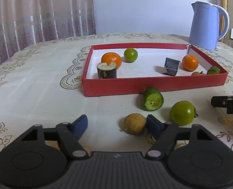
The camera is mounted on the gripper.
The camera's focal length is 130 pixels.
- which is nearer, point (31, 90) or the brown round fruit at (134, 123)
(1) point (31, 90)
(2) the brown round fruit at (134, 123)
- 2
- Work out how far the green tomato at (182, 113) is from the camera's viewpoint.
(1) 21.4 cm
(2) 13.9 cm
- 2
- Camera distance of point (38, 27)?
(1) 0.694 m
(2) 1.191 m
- 1
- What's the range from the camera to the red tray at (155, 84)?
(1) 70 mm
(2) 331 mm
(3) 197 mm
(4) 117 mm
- 3
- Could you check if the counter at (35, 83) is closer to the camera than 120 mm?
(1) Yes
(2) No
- 2
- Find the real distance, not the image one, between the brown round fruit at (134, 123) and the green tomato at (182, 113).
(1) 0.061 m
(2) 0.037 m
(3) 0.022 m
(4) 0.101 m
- 1
